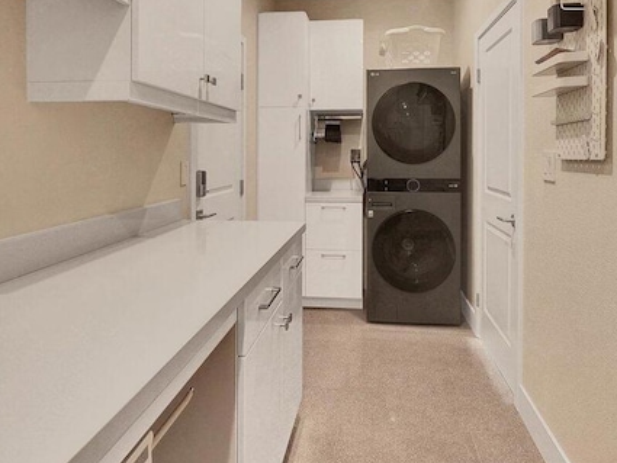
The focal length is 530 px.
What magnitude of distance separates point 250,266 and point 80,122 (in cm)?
74

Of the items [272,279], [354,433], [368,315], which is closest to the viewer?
[272,279]

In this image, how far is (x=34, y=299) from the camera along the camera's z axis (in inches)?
45.0

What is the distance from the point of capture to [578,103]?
177 centimetres

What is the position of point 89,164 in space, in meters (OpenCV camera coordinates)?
(-0.72, -0.22, 1.72)

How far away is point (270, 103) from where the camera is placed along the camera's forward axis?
4.19 meters

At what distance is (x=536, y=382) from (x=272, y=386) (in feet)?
4.31

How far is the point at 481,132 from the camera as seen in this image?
11.6ft

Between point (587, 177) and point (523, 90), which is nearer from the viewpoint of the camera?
point (587, 177)

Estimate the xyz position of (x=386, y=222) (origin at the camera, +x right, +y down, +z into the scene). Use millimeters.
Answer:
(579, -68, 3993)

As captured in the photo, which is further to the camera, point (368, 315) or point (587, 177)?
point (368, 315)

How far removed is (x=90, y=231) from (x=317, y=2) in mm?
3698

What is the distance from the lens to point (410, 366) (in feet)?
10.5

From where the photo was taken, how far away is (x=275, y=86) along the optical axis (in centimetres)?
418

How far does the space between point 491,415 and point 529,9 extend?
189cm

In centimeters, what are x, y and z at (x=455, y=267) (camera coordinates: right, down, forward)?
(106, 26, 392)

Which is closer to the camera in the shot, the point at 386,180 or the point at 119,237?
the point at 119,237

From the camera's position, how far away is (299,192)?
13.8 ft

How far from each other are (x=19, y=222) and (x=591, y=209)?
66.9 inches

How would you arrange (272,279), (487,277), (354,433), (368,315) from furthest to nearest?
(368,315)
(487,277)
(354,433)
(272,279)

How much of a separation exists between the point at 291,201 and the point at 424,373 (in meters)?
1.71

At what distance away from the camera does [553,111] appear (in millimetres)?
2057

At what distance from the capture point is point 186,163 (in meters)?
2.62
